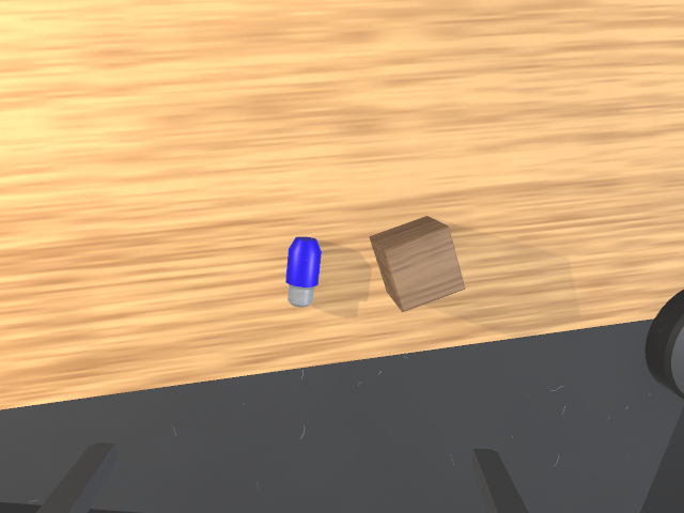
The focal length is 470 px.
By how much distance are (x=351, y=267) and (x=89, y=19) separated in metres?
0.196

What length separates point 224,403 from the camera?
1.013ft

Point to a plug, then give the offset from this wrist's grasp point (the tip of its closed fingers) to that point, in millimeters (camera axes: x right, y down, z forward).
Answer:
[302, 270], offset (-11, -40, 157)

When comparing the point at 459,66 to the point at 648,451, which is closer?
the point at 459,66

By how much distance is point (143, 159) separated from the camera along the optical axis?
266 mm

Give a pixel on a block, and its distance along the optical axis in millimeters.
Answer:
(418, 262), 264 millimeters

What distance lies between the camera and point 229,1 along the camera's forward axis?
0.833 ft

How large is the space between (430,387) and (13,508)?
42.47 inches

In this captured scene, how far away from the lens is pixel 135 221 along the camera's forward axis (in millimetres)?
274

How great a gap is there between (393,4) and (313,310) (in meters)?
0.186

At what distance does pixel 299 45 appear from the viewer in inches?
10.41

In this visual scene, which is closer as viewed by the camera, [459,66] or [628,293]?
[459,66]

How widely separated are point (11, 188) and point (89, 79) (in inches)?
2.91

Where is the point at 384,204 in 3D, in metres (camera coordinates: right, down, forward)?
(0.026, -0.032, 0.293)

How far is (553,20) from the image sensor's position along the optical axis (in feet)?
0.925

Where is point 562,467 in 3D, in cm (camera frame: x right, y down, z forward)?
(16.9, 16.2, 36.3)

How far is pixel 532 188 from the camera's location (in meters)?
0.305

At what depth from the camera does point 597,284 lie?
0.329 m

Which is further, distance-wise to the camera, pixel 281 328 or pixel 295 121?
pixel 281 328
